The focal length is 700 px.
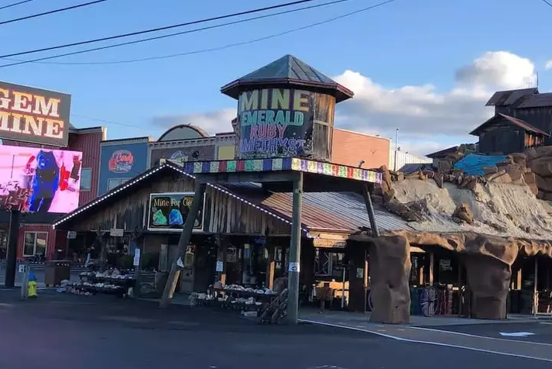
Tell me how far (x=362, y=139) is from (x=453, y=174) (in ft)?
75.0

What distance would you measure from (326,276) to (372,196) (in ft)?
15.7

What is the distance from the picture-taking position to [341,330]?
1784 cm

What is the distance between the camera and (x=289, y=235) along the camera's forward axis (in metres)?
21.9

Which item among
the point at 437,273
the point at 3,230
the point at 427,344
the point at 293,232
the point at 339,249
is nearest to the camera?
the point at 427,344

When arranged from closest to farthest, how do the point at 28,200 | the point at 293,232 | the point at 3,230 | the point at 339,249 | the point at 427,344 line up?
the point at 427,344, the point at 293,232, the point at 339,249, the point at 28,200, the point at 3,230

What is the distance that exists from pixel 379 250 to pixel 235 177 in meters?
4.99

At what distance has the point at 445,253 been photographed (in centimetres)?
2691

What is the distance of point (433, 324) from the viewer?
20.8m

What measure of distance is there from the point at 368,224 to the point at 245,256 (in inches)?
202

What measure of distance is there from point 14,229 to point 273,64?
45.7 feet

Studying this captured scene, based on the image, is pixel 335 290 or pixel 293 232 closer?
pixel 293 232

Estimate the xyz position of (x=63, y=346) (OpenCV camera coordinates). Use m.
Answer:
(-3.90, 2.96, 12.72)

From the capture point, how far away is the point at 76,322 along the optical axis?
1668cm

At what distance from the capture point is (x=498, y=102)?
196 ft

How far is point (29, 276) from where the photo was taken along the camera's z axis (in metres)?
23.0

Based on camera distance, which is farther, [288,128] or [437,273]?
[437,273]

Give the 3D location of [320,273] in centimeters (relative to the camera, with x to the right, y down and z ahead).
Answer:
(174, 343, 2698)

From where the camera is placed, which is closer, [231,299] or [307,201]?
[231,299]

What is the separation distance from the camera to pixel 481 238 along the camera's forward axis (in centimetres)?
2369

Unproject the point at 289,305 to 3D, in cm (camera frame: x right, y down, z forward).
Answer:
(38, 333, 1917)

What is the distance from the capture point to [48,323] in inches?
640

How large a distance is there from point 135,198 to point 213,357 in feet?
53.2
